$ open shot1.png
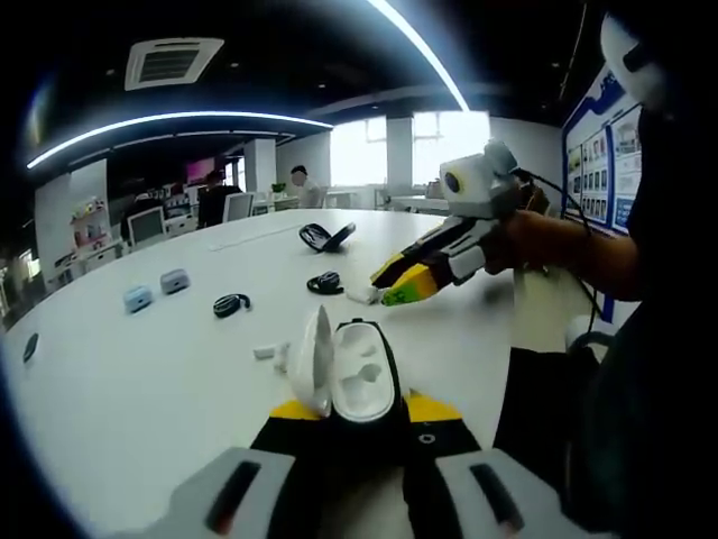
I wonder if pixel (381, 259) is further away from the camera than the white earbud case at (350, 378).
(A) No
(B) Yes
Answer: (B) Yes
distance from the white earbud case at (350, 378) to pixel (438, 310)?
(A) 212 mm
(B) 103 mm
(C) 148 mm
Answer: (C) 148 mm
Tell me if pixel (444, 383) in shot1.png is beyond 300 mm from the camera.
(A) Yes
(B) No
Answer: (B) No
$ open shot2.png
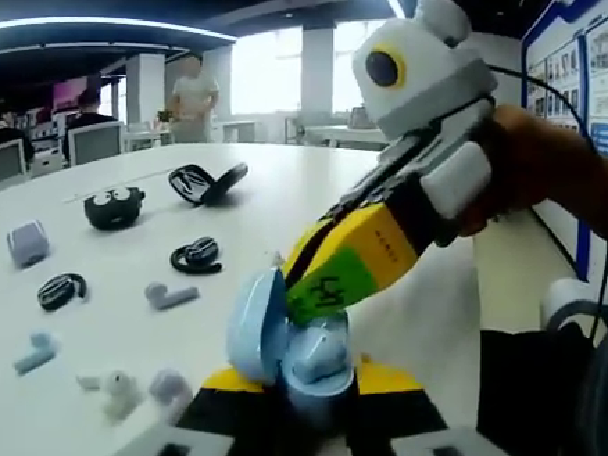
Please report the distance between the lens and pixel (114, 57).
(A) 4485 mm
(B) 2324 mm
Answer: (A) 4485 mm
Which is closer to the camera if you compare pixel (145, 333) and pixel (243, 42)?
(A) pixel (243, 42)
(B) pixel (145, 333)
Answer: (B) pixel (145, 333)
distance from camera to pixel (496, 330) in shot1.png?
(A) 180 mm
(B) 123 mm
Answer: (A) 180 mm
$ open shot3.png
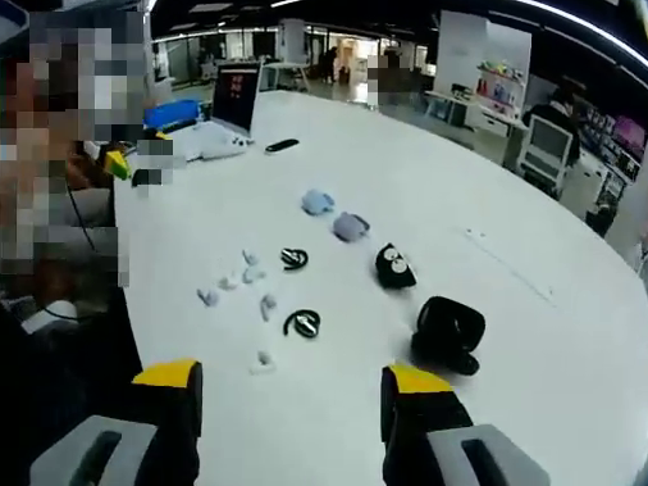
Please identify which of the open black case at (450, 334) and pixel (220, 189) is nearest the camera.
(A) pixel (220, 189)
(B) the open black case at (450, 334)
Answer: (B) the open black case at (450, 334)
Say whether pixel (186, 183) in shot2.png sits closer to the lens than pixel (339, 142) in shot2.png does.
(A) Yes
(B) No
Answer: (A) Yes
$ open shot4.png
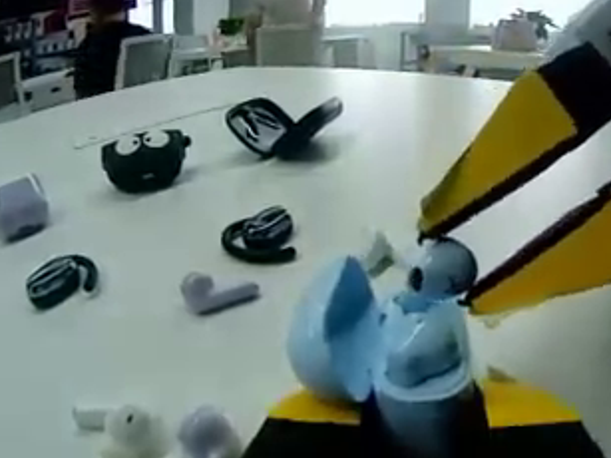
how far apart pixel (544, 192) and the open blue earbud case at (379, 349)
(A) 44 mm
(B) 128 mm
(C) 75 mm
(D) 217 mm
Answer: (D) 217 mm
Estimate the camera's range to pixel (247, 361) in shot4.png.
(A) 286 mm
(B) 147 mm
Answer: (B) 147 mm
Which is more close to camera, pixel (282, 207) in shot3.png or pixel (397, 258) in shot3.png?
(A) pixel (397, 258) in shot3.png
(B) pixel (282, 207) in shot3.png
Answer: (A) pixel (397, 258) in shot3.png
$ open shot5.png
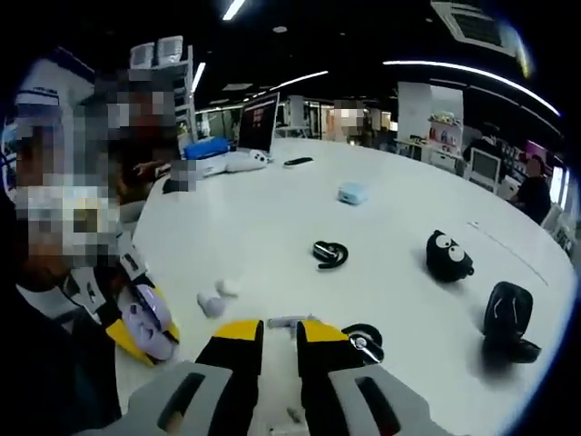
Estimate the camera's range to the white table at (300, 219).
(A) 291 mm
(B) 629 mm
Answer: (A) 291 mm
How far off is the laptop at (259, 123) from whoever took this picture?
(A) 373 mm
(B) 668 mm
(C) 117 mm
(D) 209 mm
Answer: (B) 668 mm
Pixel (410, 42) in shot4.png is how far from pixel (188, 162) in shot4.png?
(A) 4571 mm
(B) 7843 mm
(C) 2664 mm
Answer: (A) 4571 mm
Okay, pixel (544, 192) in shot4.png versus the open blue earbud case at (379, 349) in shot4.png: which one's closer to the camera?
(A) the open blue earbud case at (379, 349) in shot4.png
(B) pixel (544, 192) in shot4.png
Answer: (A) the open blue earbud case at (379, 349) in shot4.png
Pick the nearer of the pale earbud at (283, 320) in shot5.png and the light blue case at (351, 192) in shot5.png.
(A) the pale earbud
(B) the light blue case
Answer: (A) the pale earbud
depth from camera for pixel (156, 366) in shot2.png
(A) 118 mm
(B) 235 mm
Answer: (A) 118 mm
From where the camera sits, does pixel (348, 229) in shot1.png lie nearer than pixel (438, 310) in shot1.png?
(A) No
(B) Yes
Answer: (A) No
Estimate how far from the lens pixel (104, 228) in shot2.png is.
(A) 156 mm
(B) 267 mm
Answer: (B) 267 mm
